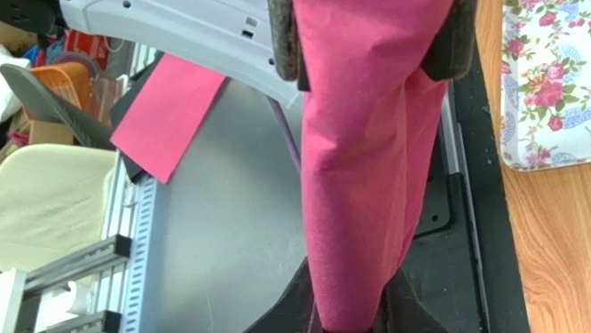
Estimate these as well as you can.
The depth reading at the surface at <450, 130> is 54.3 cm.
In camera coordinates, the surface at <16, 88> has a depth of 172.8 cm.
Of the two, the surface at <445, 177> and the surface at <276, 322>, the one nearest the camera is the surface at <276, 322>.
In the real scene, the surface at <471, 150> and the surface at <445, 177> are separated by 3.6 cm, point to point.
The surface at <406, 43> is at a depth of 6.6 cm.
